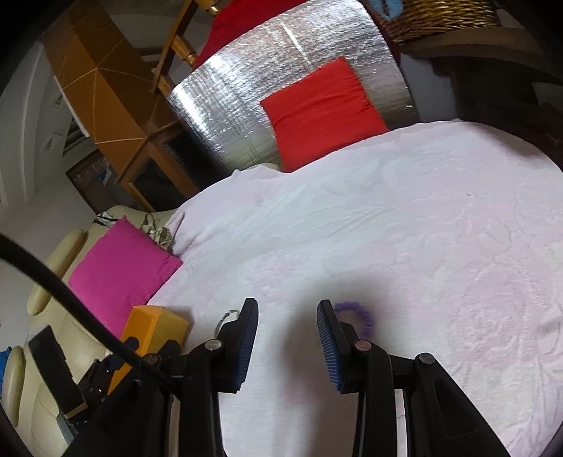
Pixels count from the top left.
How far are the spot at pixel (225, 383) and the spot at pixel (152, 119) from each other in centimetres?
118.3

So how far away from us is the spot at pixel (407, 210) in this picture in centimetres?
27.3

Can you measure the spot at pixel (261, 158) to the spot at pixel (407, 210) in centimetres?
89.2

